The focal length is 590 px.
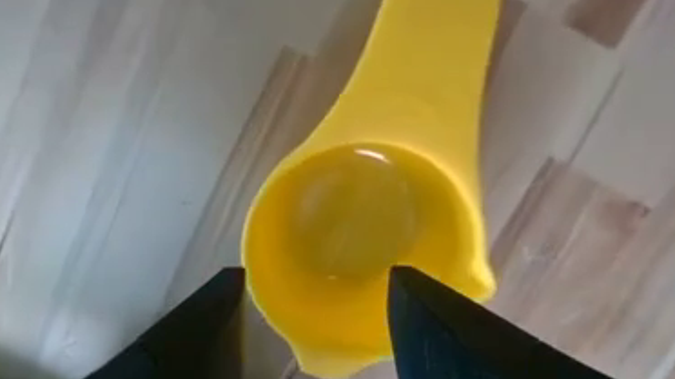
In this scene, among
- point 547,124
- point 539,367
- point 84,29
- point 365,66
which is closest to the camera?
point 539,367

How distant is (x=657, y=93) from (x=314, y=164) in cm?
12.3

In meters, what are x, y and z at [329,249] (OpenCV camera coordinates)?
(-0.004, 0.021, 0.211)

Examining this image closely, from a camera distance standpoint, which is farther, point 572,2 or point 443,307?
point 572,2

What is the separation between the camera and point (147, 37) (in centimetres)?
19.3

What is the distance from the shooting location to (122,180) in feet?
0.672

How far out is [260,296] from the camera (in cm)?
17.6

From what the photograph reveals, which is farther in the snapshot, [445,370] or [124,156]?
[124,156]

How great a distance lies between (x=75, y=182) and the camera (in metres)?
0.203

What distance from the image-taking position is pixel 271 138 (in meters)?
0.205

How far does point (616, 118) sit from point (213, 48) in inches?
5.53

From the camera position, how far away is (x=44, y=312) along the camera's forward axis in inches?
8.47

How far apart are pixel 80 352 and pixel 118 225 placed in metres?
0.056

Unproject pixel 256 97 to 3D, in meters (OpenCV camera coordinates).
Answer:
(-0.028, -0.032, 0.201)

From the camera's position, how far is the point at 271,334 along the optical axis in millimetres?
225

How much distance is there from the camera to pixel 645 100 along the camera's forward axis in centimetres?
21.3

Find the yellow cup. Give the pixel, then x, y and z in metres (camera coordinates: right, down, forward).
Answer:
(361, 227), at (0.008, 0.013, 0.211)

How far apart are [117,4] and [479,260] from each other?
14.2 cm
